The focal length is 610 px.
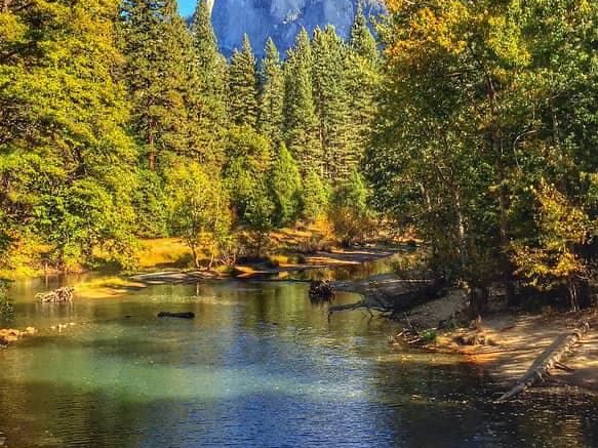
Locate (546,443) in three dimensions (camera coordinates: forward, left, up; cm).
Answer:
(1730, -684, -608)

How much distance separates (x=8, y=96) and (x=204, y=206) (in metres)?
40.6

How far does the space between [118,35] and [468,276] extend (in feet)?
176

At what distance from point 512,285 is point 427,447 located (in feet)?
62.8

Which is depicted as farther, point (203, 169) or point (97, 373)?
point (203, 169)

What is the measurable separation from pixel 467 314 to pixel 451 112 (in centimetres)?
1151

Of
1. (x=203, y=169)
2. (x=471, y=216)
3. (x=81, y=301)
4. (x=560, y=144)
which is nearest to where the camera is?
(x=560, y=144)

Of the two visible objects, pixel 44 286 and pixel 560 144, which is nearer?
pixel 560 144

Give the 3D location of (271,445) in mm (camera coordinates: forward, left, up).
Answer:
(17900, 824, -6447)

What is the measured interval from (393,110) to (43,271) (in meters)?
44.8

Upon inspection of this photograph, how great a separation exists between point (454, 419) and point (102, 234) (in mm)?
15744

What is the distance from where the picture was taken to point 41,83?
23.0 m

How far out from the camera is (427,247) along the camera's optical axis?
41227 mm

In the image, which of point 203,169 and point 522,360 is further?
point 203,169

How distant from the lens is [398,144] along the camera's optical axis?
38.6 meters

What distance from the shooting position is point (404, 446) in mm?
17570

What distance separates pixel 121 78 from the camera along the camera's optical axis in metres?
71.4

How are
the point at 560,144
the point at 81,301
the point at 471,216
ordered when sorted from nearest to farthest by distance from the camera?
1. the point at 560,144
2. the point at 471,216
3. the point at 81,301

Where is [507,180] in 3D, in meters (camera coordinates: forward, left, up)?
(29.95, -10.14, 2.13)

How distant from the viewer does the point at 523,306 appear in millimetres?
33874

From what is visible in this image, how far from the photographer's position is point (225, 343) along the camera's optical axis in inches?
1305

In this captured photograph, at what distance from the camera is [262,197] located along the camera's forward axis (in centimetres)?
7195

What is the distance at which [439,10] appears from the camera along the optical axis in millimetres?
30896
